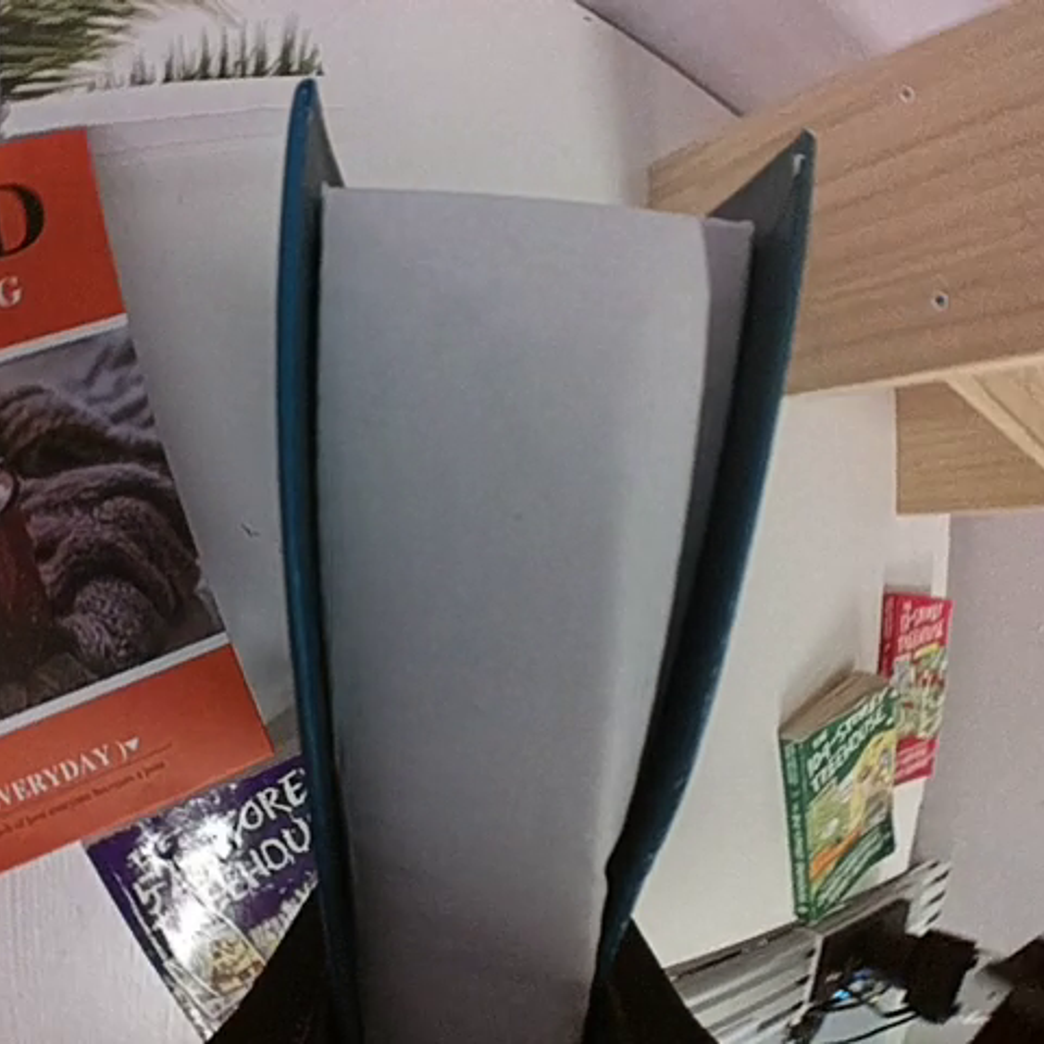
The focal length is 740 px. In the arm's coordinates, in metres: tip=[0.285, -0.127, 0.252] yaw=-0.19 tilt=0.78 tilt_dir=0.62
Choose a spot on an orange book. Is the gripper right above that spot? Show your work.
Orange book: at (16, 675)
Spot straight below the gripper: (161, 687)
Offset right in the image ≈ -0.057 m
Offset up in the image ≈ 0.004 m
Image right, in the arm's axes = (cos(yaw), sin(yaw)) = (cos(-0.19), sin(-0.19)) = (0.982, -0.189)
Image up, in the arm's axes = (-sin(yaw), cos(yaw)) = (0.189, 0.982)
Move = offset right × image right + offset up × image up = -0.057 × (0.982, -0.189) + 0.004 × (0.189, 0.982) = (-0.055, 0.015) m
Goal = tip + move = (0.285, -0.127) + (-0.055, 0.015) = (0.230, -0.112) m
Length of the move = √((-0.055)² + 0.015²) = 0.057 m
Lined up (within 0.02 m)? 0.057 ≥ 0.02, so no
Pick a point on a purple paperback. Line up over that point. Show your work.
Purple paperback: at (209, 879)
Spot straight below the gripper: (161, 687)
Offset right in the image ≈ 0.021 m
Offset up in the image ≈ -0.091 m
Image right, in the arm's axes = (cos(yaw), sin(yaw)) = (cos(-0.19), sin(-0.19)) = (0.982, -0.189)
Image up, in the arm's axes = (-sin(yaw), cos(yaw)) = (0.189, 0.982)
Move = offset right × image right + offset up × image up = 0.021 × (0.982, -0.189) + (-0.091) × (0.189, 0.982) = (0.003, -0.093) m
Goal = tip + move = (0.285, -0.127) + (0.003, -0.093) = (0.288, -0.220) m
Length of the move = √(0.003² + (-0.093)²) = 0.093 m
Lined up to begin with (within 0.02 m)? 0.093 ≥ 0.02, so no
